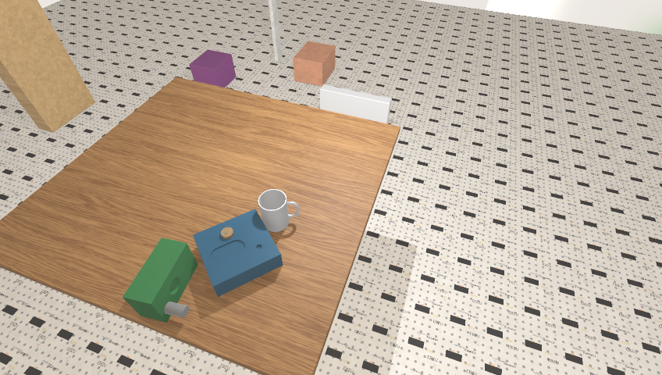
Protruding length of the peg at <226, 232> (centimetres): 1
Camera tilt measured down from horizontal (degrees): 48
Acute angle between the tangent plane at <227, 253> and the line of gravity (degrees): 89
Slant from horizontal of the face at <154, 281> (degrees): 0
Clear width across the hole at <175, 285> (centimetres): 5
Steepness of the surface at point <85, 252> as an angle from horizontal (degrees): 0
